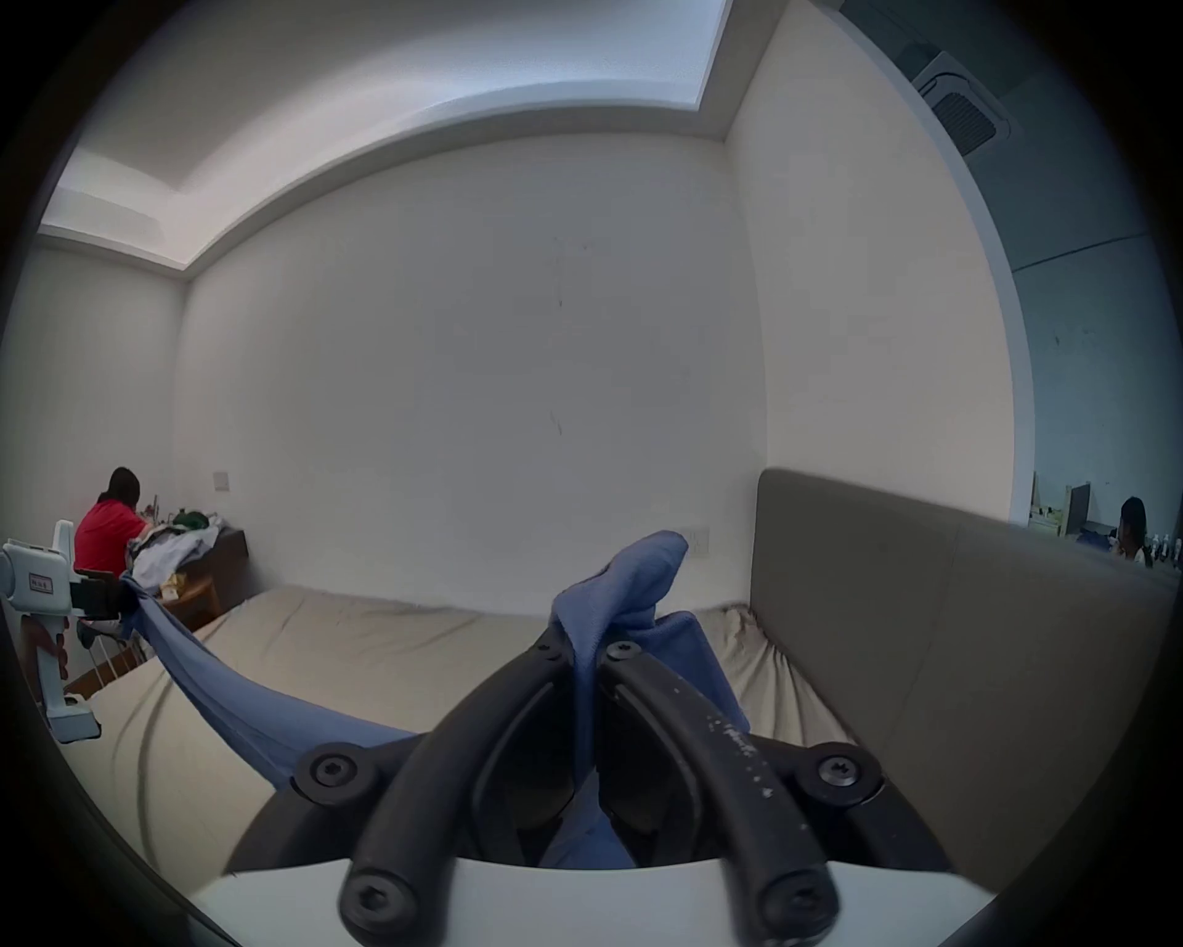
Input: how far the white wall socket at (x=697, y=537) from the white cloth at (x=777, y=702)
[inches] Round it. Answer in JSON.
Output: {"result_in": 23}
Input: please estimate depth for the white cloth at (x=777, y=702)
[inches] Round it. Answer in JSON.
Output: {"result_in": 25}
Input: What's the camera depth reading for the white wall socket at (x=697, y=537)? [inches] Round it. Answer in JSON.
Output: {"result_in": 44}
